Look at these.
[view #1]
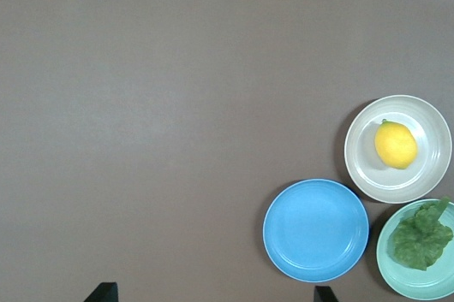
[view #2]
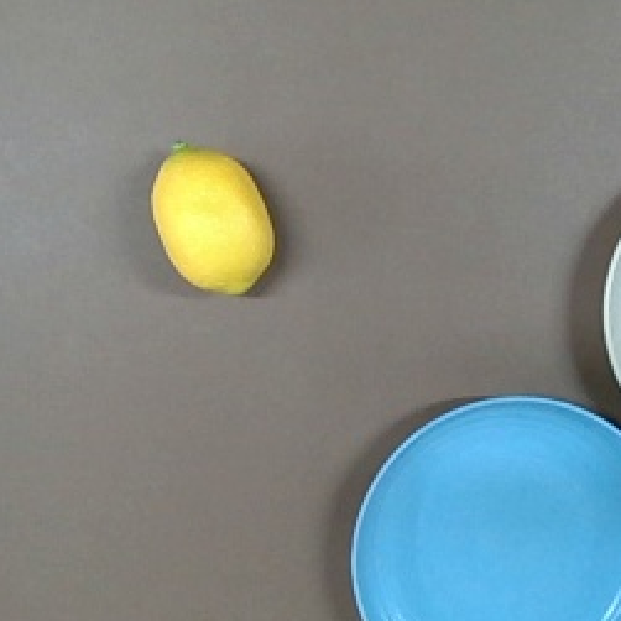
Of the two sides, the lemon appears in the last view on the left.
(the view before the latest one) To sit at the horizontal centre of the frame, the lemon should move left.
